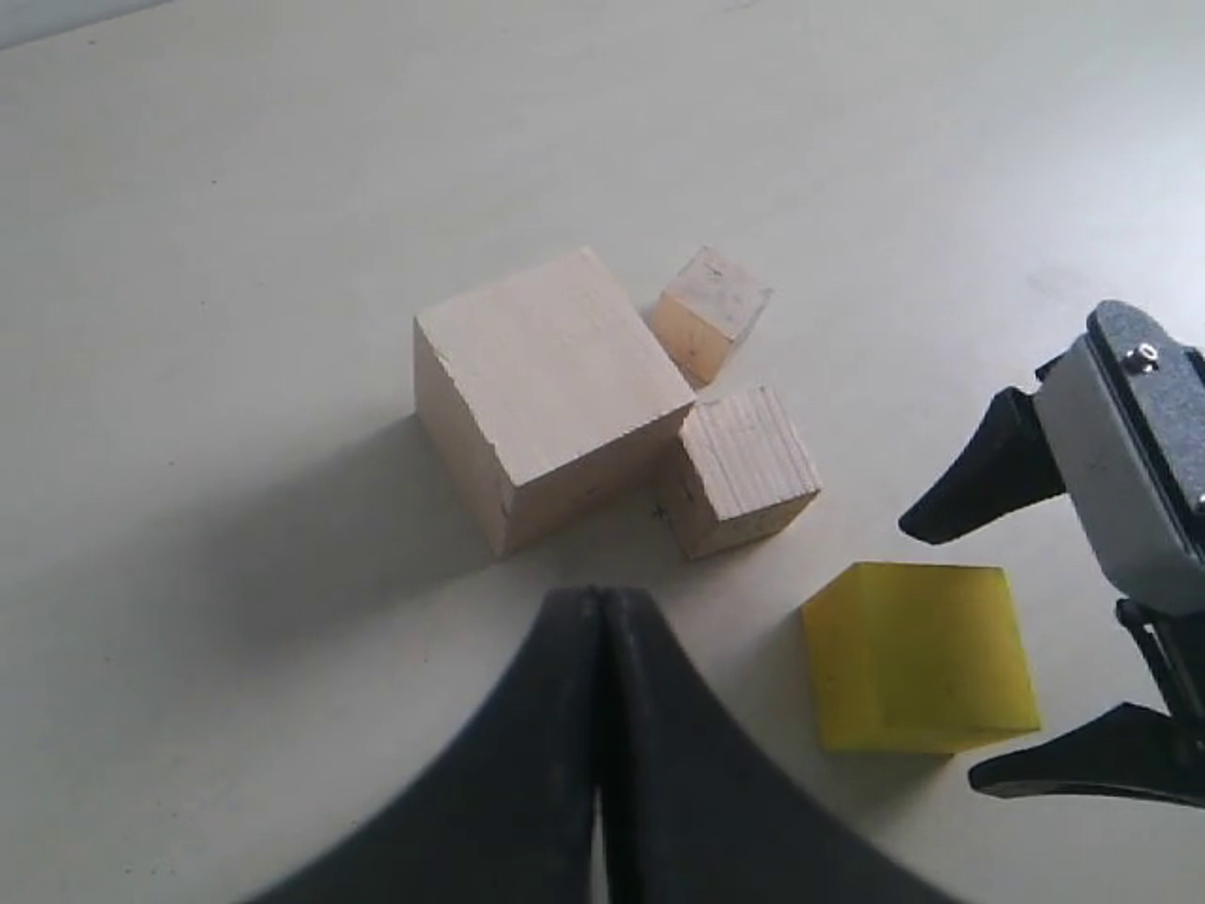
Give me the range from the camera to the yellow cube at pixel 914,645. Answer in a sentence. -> The camera's distance to the yellow cube at pixel 914,645 comes out to 339mm.
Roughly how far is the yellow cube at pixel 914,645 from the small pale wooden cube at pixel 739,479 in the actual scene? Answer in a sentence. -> In the real scene, the yellow cube at pixel 914,645 and the small pale wooden cube at pixel 739,479 are separated by 88mm, point to point.
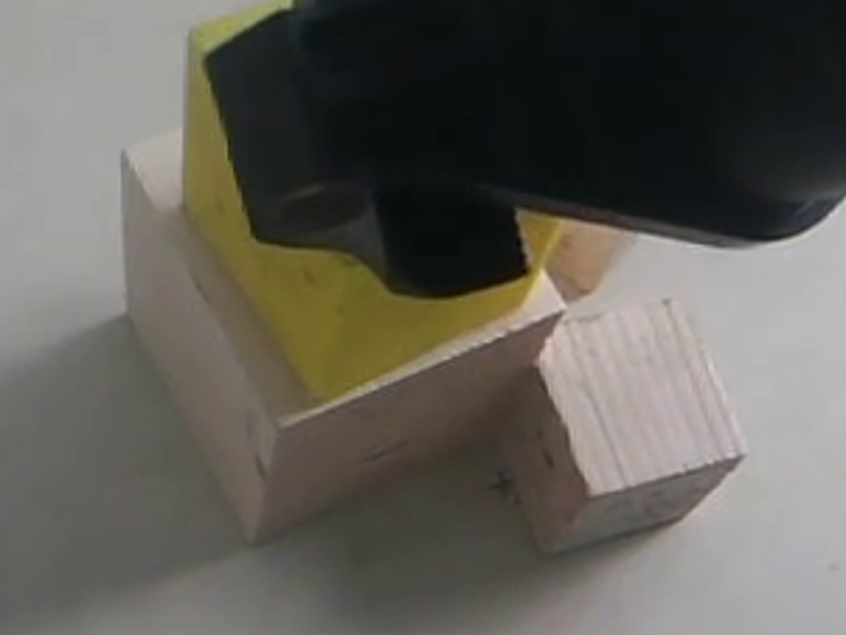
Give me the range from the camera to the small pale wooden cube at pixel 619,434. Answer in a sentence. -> The camera's distance to the small pale wooden cube at pixel 619,434 comes out to 363mm.
